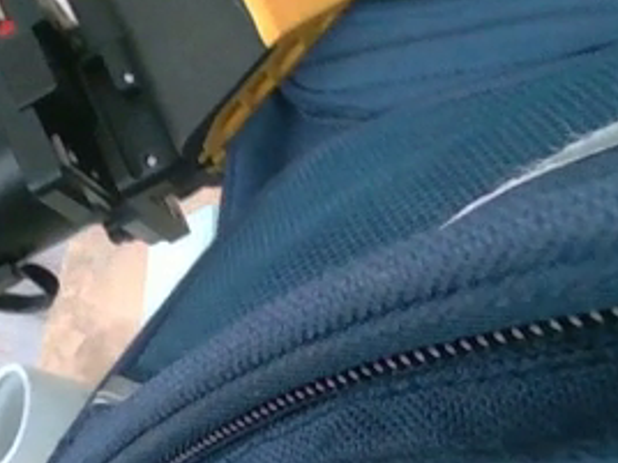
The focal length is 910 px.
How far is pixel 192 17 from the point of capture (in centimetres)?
25.7

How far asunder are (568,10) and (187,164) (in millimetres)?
106

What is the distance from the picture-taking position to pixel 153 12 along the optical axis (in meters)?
0.26

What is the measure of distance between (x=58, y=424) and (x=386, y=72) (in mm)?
365

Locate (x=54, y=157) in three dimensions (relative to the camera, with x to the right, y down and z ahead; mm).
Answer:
(-65, -19, 229)

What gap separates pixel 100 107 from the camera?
261 millimetres

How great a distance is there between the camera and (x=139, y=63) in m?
0.26

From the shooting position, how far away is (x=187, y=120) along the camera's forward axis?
254 millimetres

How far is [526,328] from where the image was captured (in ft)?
0.26

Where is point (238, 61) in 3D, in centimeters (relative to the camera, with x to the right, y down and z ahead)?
(-2.0, -4.6, 25.4)

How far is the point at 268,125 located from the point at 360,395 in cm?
19.5

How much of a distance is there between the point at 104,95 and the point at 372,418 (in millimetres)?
193

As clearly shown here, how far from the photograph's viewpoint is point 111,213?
272mm

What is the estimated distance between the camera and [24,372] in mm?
551

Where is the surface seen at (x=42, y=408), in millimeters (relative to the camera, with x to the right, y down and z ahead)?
(-165, 110, 542)

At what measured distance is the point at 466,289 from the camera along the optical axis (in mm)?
82
